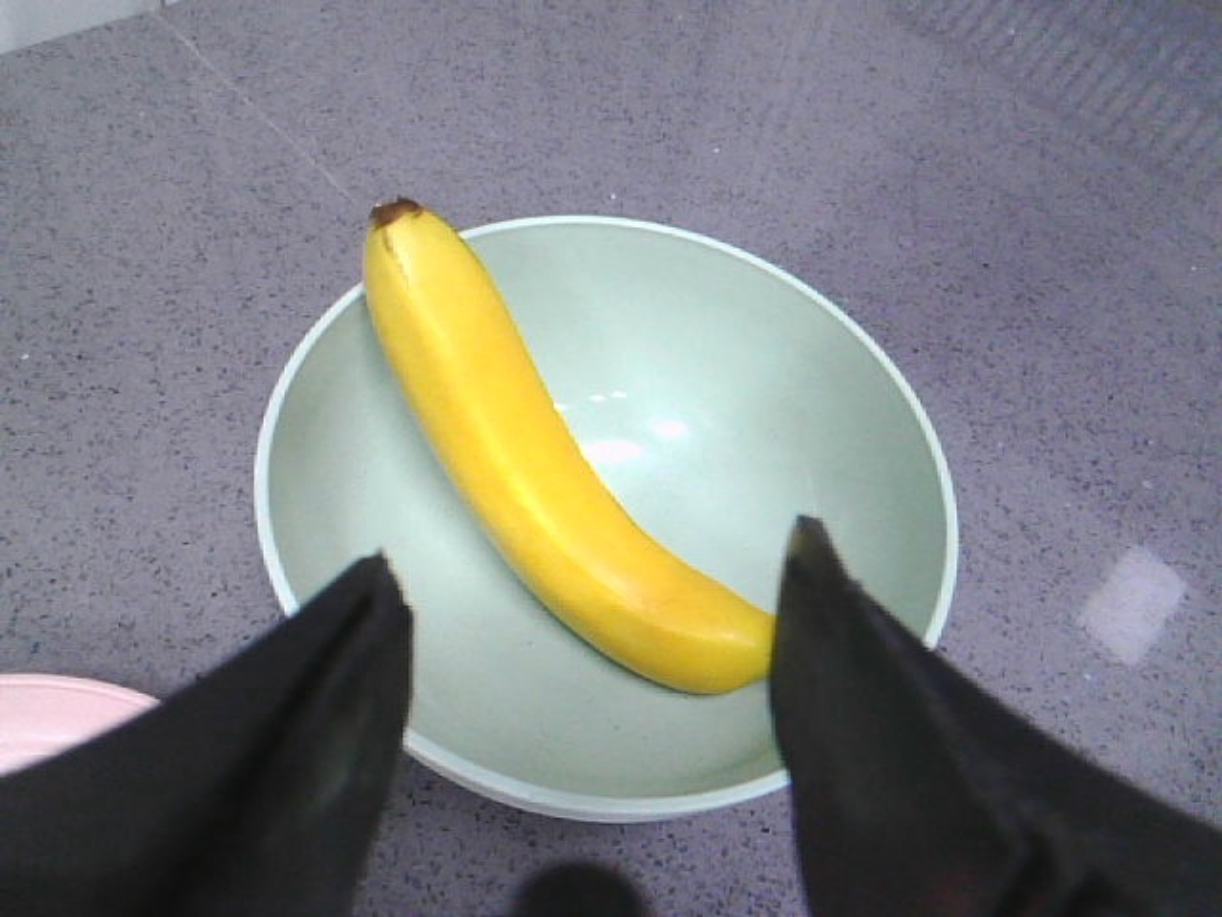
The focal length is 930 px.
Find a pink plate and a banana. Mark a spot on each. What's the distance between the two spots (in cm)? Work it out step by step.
Pink plate: at (48, 711), depth ≈ 27.3 cm
Banana: at (669, 621), depth ≈ 28.8 cm
Offset across the image ≈ 18.2 cm
Depth offset = 28.8 - 27.3 = 1.5 cm
Total distance = √(offset across the image² + depth offset²) = √(18.2² + 1.5²) = 18.3 cm
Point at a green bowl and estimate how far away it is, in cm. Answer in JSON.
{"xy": [722, 396], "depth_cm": 34.8}
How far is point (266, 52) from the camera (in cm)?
51.9
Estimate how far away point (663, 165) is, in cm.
50.9
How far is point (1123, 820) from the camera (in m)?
0.069
